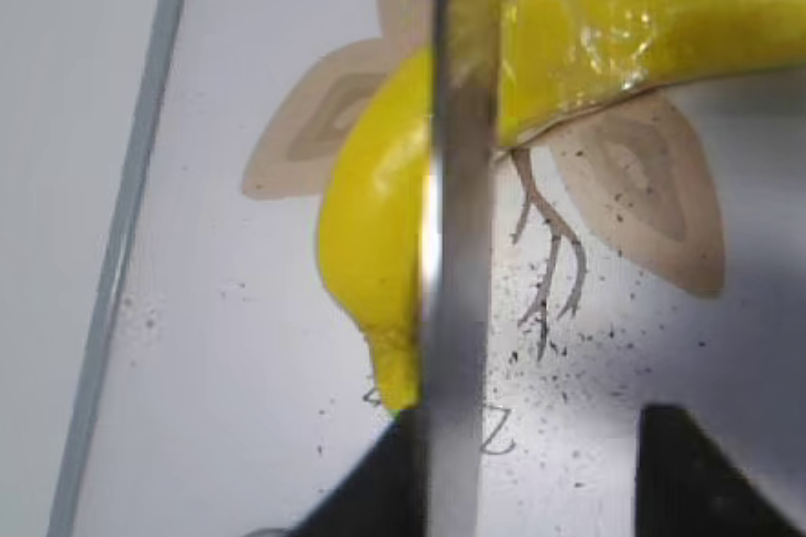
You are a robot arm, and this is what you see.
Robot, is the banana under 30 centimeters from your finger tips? yes
